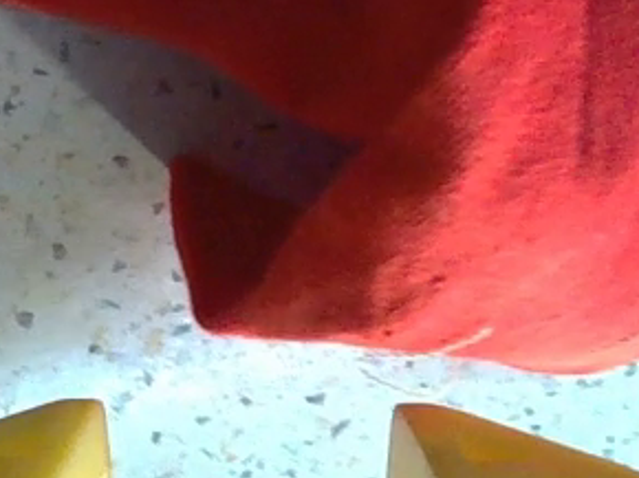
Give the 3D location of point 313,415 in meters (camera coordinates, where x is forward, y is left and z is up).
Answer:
(0.136, 0.001, -0.027)

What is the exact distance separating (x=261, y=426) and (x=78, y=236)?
4.3 cm

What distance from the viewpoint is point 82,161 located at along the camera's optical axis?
4.16 inches

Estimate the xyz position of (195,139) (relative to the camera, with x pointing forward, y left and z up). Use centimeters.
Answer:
(11.3, 1.7, 1.3)

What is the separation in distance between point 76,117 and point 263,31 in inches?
1.01

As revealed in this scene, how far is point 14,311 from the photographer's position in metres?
0.107

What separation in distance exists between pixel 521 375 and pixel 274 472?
0.049 m

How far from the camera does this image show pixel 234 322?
104mm

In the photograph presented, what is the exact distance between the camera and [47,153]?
103 millimetres

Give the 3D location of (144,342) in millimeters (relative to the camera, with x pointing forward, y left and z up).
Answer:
(118, 24, -14)

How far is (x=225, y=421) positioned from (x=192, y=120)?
45mm

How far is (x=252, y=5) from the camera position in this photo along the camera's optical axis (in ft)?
0.333

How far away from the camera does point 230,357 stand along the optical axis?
12.5cm

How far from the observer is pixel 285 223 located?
0.118 metres

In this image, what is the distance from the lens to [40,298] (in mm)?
108

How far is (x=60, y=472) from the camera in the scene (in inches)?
2.95
